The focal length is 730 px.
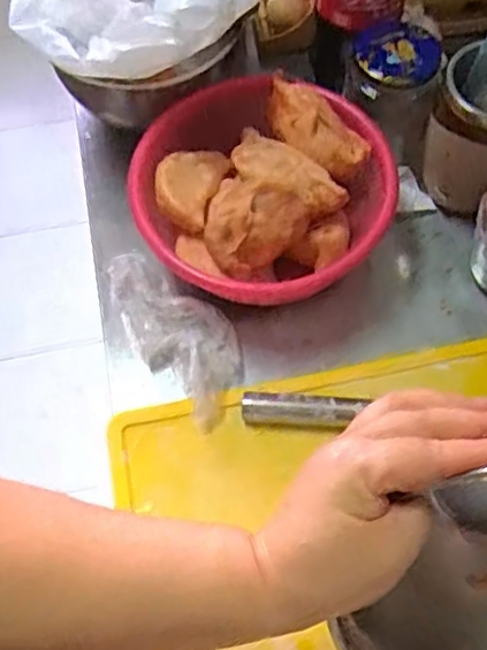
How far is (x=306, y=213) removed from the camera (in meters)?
0.57

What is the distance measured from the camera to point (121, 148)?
2.277ft

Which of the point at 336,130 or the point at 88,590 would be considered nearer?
the point at 88,590

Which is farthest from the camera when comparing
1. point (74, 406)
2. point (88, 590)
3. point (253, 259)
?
point (74, 406)

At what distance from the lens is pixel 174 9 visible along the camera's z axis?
0.54 m

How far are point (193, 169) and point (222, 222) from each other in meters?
0.08

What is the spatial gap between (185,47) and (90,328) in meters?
1.15

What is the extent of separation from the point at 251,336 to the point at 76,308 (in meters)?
1.09

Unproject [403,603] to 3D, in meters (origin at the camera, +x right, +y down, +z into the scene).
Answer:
(0.115, 0.201, 0.523)

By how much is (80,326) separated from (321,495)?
1.35 m

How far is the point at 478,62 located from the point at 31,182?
1364 mm

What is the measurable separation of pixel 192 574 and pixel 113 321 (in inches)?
12.46

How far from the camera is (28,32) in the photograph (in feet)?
1.96

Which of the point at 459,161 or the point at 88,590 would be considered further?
the point at 459,161

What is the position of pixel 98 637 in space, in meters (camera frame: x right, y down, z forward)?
(-0.069, 0.148, 0.347)

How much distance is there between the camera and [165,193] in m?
0.60

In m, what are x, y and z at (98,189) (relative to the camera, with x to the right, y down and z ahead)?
(-0.138, -0.130, 0.703)

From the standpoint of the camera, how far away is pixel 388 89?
0.62 metres

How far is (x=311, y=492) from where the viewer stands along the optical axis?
355mm

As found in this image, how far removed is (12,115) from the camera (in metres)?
1.82

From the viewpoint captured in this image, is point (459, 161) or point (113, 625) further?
point (459, 161)

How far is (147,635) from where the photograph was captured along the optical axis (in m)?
0.35

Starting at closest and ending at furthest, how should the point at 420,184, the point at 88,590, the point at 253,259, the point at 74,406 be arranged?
the point at 88,590
the point at 253,259
the point at 420,184
the point at 74,406
